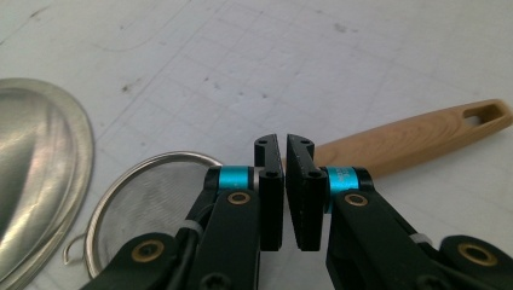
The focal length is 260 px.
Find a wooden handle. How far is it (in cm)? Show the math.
Location: (418, 137)
Endpoints: (408, 119), (421, 162)
Size in pixels = sqrt((421 - 408)^2 + (162 - 119)^2) = 45 px
Physical size: about 2.2 cm
Distance = focal length * physical size / size in pixels = 260 * 2.2 / 45 = 12.7 cm
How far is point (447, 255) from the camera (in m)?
0.047
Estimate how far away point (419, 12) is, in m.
0.176
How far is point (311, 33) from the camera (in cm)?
17.5
